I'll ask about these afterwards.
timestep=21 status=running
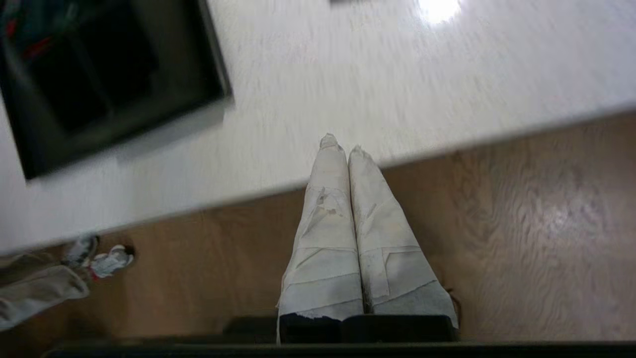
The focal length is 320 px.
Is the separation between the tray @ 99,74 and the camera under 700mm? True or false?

True

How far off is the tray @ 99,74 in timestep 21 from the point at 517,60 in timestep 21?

They're about 432mm apart.

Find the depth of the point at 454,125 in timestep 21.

Somewhere near 254mm.

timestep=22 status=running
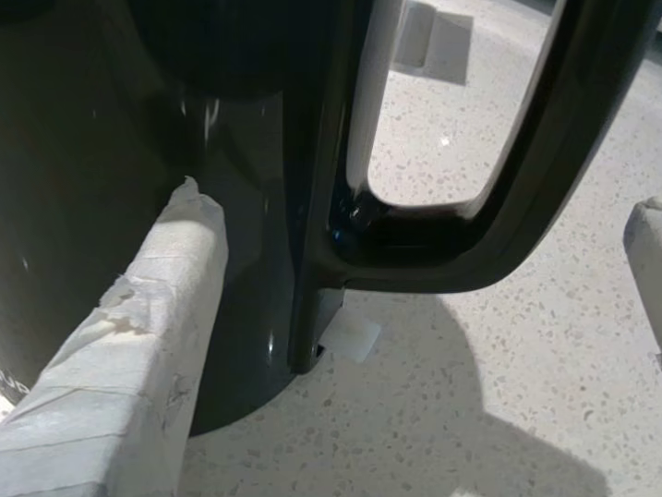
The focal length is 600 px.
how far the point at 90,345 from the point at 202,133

Estimated: 50mm.

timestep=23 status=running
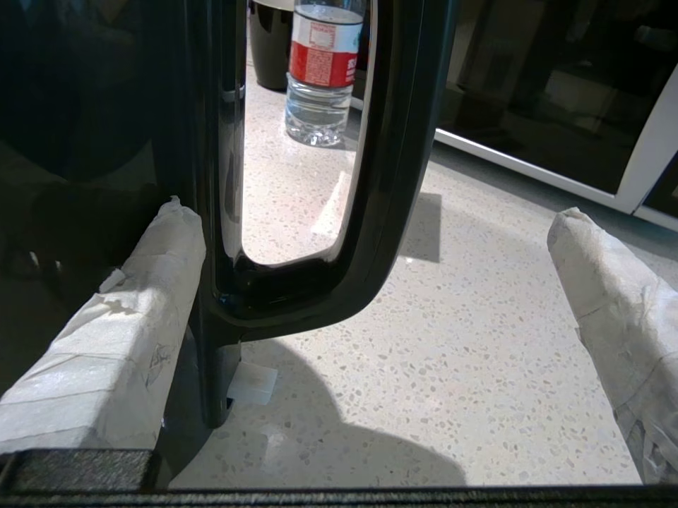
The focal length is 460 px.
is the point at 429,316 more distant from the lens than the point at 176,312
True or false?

True

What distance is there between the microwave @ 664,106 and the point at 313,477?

About 348mm.

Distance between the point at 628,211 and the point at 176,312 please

Roughly 408mm in a straight line.

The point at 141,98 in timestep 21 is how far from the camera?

Depth: 365mm.

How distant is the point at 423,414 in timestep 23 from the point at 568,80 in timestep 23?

Somewhere around 290mm.

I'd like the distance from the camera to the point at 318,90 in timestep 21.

297mm from the camera.

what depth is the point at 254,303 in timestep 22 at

166mm, roughly.

